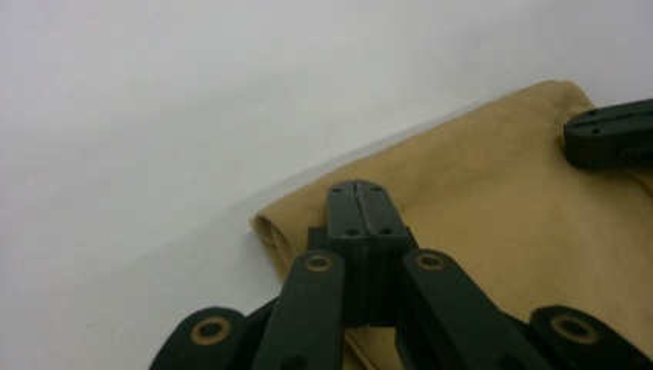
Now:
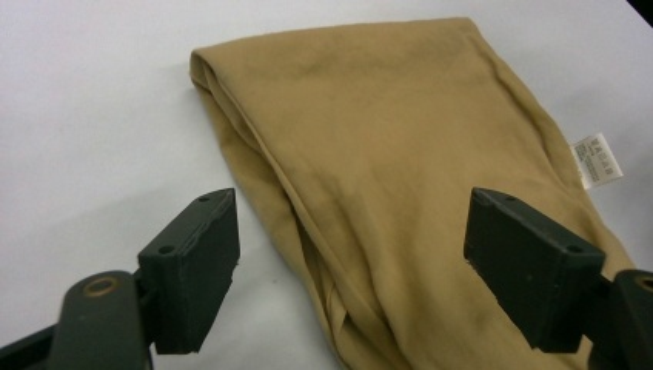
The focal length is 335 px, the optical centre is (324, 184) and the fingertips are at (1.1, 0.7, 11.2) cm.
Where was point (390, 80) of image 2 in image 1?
[491, 195]
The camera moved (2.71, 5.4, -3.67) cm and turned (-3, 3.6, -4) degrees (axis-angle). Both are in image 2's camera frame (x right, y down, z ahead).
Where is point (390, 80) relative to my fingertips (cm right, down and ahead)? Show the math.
Match in image 1: (491, 195)
Lens distortion: small
Corrected for the turn = (491, 195) rotated by (3, -3.6, 4) degrees = (465, 188)
Shift in y = 188 - 80 = 108 px
Pixels from centre = 188 - 184 = 4 px
Depth = (focal length * move down - pixels from centre * move ahead) / shift = (335 * 5.4 - 4 * (-3.67)) / 108 = (1809 - (-14.68)) / 108 = 1823.68 / 108 = 16.9 cm
Right of the camera = (x - centre x) * depth / focal length = (390 - 324) * 16.9 / 335 = 3.3 cm
Down from the camera = (y - centre y) * depth / focal length = (80 - 184) * 16.9 / 335 = -5.2 cm
Offset = (right, down, depth) - fingertips = (3.3, -5.2, 16.9) - (1.1, 0.7, 11.2) = (2.2, -5.9, 5.7) cm
Is that point where the fingertips would close? no
